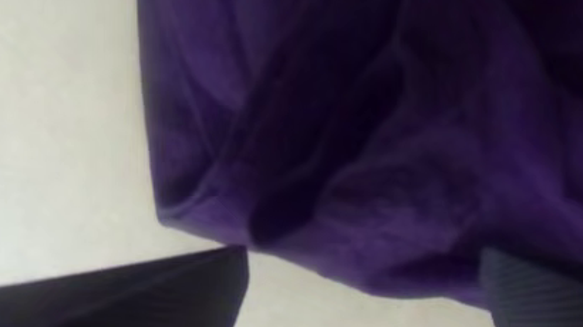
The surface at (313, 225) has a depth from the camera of 12.5 cm.
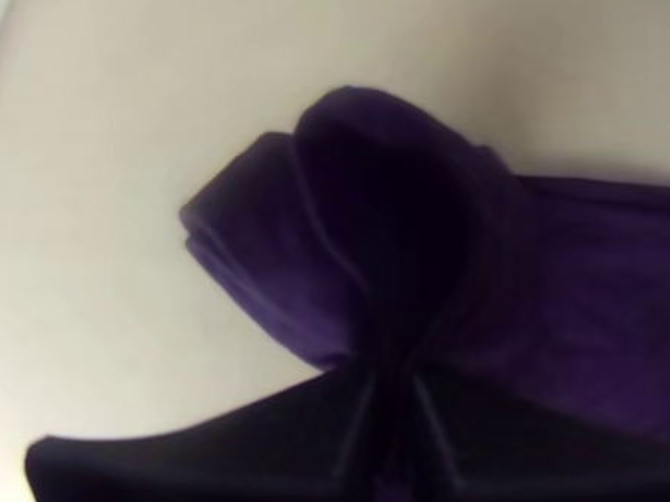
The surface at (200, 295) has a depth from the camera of 22.1 cm.
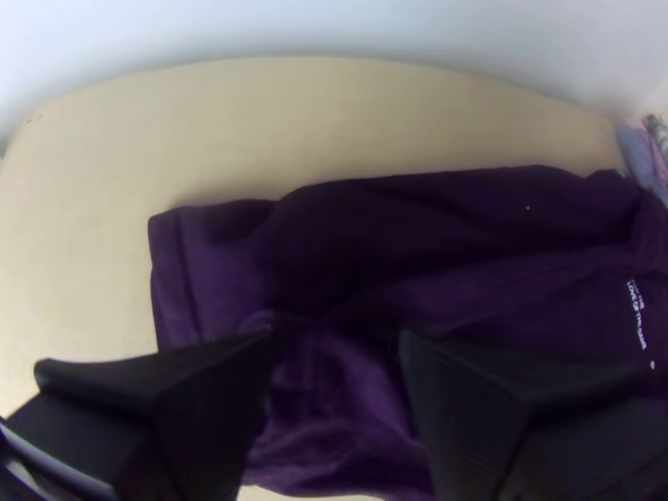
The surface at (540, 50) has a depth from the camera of 35.9 cm.
